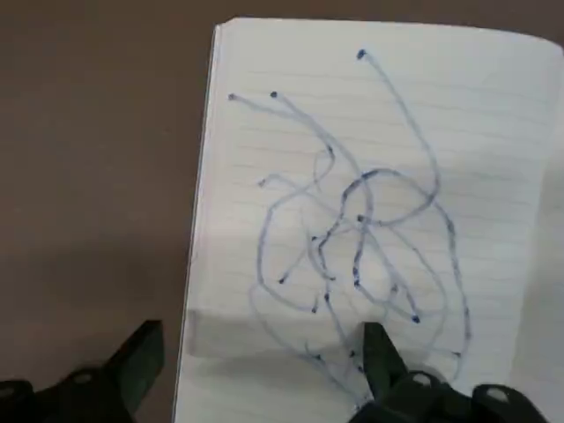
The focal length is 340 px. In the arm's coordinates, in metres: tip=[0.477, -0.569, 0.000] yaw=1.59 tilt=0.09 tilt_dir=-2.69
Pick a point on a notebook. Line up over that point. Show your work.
Notebook: pixel (381, 158)
Going straight down, the gripper lands at: (265, 327)
Error right in the picture ≈ 0.049 m
Error up in the picture ≈ 0.074 m
Picture right, in the arm's axes = (cos(yaw), sin(yaw)) = (cos(1.59), sin(1.59)) = (-0.019, 1.000)
Picture up, in the arm's axes = (-sin(yaw), cos(yaw)) = (-1.000, -0.019)
Move = error right × picture right + error up × picture up = 0.049 × (-0.019, 1.000) + 0.074 × (-1.000, -0.019) = (-0.075, 0.048) m
New position = tip + move = (0.477, -0.569) + (-0.075, 0.048) = (0.402, -0.521) m
Length of the move = √((-0.075)² + 0.048²) = 0.089 m
Already lined up (within 0.02 m)? 0.089 ≥ 0.02, so no
